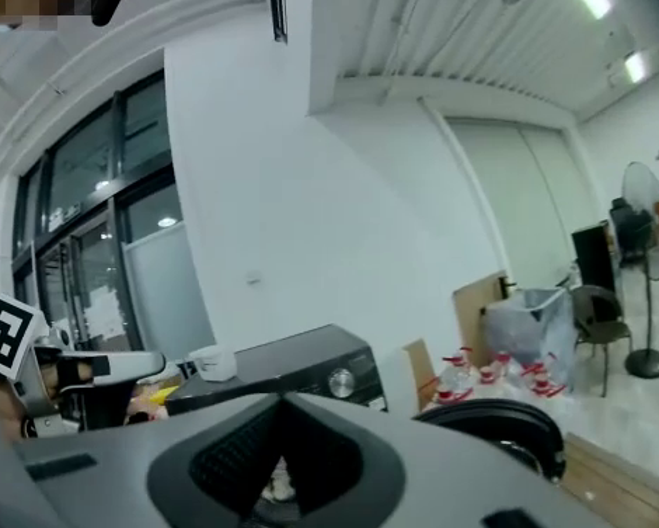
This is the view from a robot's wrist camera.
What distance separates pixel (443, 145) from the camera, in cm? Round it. around 176 cm
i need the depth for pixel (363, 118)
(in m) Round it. around 1.65 m
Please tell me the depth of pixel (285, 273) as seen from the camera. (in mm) around 1357 mm
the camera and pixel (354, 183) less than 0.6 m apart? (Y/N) N
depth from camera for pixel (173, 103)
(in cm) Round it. around 142 cm
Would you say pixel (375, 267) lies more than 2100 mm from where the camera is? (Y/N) N
